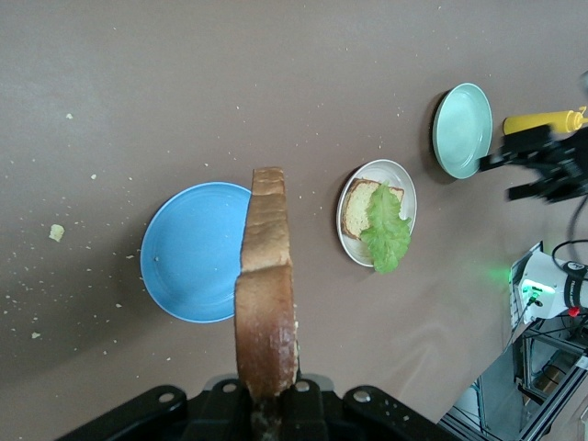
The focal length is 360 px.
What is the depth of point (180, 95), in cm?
45.4
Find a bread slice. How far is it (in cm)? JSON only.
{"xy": [266, 323], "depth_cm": 11.1}
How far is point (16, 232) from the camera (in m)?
0.385
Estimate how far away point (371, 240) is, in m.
0.639
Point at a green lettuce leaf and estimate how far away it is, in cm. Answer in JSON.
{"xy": [387, 238], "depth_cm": 64.2}
